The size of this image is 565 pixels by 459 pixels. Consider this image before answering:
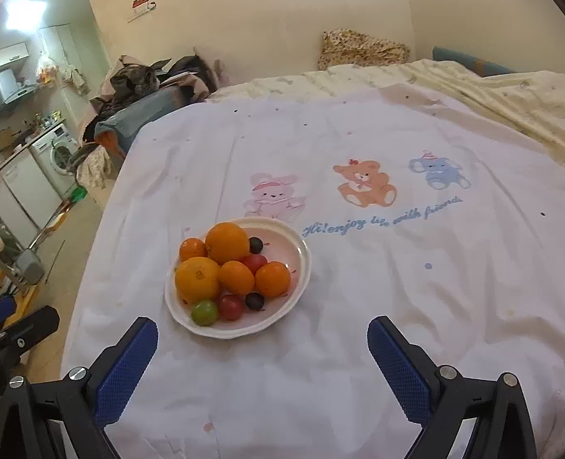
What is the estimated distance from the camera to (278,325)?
0.899 ft

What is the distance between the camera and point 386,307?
0.861 feet

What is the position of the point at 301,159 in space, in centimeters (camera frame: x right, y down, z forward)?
(4.1, -14.7, 52.9)

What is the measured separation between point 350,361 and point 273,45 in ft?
5.526

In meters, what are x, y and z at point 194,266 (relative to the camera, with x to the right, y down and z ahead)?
(-0.107, 0.045, 0.296)

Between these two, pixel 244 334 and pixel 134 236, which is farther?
pixel 134 236

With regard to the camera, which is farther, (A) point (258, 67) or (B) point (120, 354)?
(A) point (258, 67)

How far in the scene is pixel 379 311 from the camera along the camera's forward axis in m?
0.261

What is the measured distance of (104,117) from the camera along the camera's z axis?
2.336ft

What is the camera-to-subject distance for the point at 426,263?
0.289 metres

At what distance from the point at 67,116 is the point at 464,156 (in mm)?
3429

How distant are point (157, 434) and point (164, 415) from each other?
2.4 cm

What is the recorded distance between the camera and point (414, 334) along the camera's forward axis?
22.9 cm

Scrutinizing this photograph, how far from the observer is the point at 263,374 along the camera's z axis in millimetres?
231

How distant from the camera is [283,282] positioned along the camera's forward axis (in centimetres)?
29.6

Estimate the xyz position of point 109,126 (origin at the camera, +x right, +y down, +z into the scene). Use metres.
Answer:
(-0.405, -0.256, 0.475)

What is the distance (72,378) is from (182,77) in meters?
1.119

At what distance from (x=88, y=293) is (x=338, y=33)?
175.8cm

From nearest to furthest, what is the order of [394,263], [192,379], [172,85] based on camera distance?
[192,379], [394,263], [172,85]

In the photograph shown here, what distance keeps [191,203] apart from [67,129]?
9.812ft

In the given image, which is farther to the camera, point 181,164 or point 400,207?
point 181,164

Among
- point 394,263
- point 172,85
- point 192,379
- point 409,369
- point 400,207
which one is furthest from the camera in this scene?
point 172,85

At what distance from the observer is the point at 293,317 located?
0.919ft
